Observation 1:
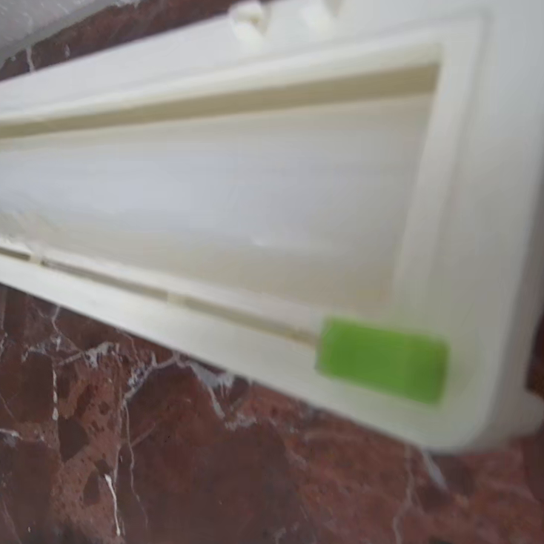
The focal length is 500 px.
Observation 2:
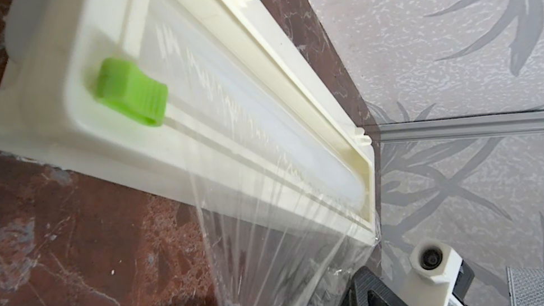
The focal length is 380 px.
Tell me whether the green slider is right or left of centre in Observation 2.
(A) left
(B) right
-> (A) left
